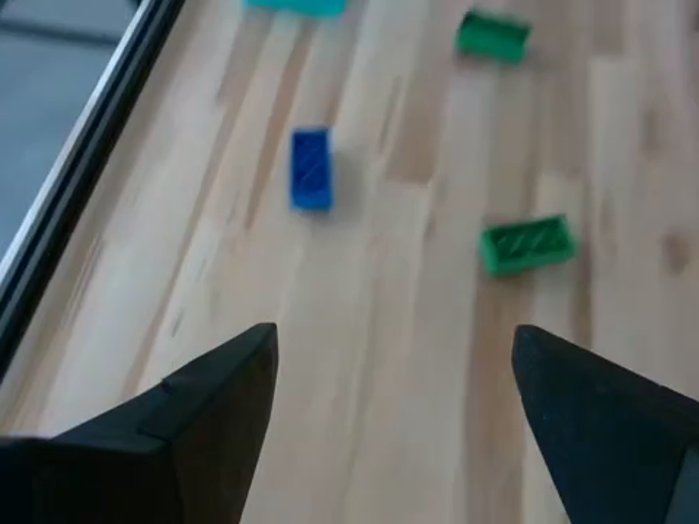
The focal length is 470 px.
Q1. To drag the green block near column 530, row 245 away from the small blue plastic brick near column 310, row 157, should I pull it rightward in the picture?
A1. Yes.

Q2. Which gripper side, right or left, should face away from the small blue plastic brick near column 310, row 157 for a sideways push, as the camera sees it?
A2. Right.

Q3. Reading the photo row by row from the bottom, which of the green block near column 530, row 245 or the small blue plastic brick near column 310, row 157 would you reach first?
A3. The green block.

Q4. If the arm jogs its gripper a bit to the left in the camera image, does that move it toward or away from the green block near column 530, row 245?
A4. Away from.

